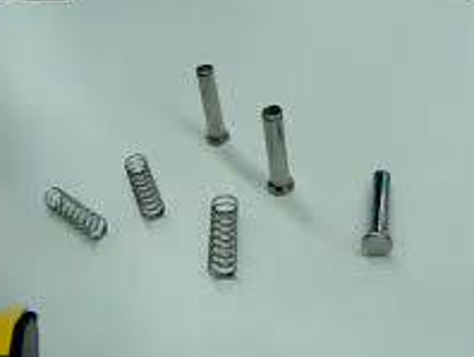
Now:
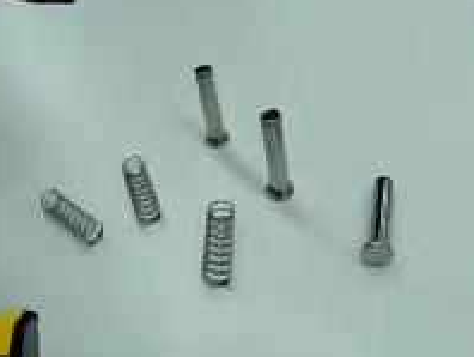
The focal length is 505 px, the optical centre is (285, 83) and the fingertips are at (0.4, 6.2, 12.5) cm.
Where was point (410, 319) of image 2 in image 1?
[410, 313]
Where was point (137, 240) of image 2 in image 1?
[141, 236]
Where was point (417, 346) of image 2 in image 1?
[418, 336]
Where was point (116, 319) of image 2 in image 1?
[121, 314]
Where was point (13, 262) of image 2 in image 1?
[16, 259]
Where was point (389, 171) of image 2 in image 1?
[386, 166]
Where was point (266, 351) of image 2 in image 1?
[271, 341]
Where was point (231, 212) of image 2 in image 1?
[234, 206]
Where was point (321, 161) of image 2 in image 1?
[320, 159]
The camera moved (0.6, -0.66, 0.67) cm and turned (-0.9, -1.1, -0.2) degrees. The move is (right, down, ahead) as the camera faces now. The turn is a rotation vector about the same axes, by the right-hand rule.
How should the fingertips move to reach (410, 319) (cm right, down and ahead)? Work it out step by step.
In image 1: (410, 313)
Lens distortion: too large to triangulate
Depth ~ 22.2 cm
Right of the camera ~ 6.1 cm
Down from the camera ~ 11.5 cm
From the fingertips = (right, down, depth) - fingertips = (6.1, 11.5, 22.2) - (0.4, 6.2, 12.5) = (5.7, 5.3, 9.7) cm
Between the fingers? no
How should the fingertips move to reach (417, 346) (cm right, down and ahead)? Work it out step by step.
In image 1: (418, 336)
Lens distortion: too large to triangulate
Depth ~ 20.8 cm
Right of the camera ~ 6.2 cm
Down from the camera ~ 12.3 cm
From the fingertips = (right, down, depth) - fingertips = (6.2, 12.3, 20.8) - (0.4, 6.2, 12.5) = (5.8, 6.1, 8.3) cm
Between the fingers? no
